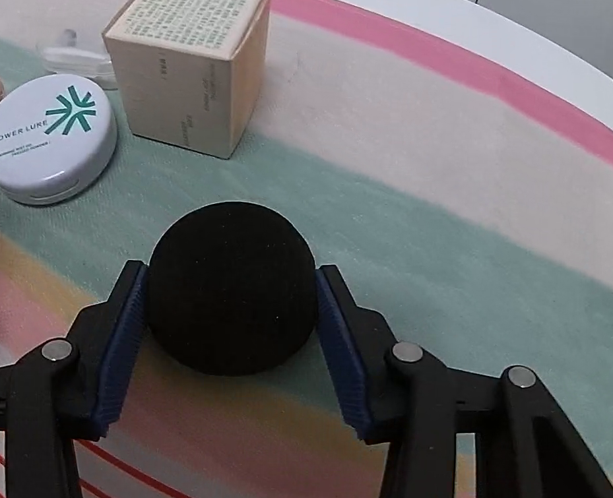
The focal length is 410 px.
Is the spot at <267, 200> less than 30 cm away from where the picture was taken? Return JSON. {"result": true}
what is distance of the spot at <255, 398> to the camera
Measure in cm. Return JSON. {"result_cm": 11.6}
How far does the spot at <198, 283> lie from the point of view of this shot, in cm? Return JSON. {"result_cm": 11.2}
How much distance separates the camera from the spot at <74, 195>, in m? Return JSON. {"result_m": 0.127}
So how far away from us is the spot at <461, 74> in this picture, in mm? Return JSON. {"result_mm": 188}
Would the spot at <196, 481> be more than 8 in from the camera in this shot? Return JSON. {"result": false}
